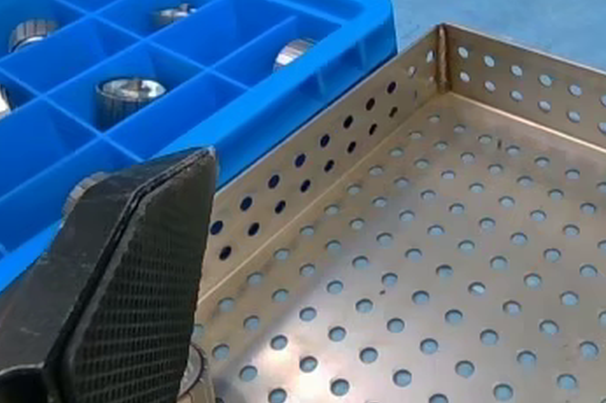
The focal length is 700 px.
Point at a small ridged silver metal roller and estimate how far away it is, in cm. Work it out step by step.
Location: (121, 95)
Opposite edges: (96, 110), (151, 79)
Apparent size = √((151 − 96)² + (110 − 79)²) = 63 px
True size ≈ 2.9 cm
Depth = focal length × true size / apparent size = 700 × 2.9 / 63 = 32.2 cm
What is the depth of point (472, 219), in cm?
27.5
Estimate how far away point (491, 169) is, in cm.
29.7
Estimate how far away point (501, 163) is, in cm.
29.8
